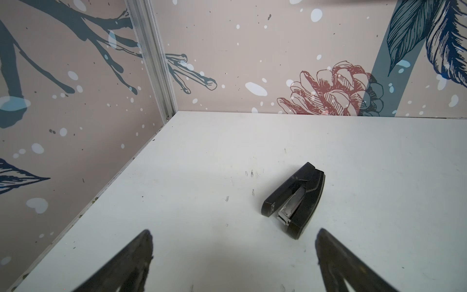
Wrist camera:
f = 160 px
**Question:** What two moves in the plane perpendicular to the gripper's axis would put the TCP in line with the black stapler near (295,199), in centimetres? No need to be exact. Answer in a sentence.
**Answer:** Move the gripper 8 cm right and 7 cm down.

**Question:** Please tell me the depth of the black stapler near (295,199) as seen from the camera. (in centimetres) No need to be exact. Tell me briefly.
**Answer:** 21 cm.

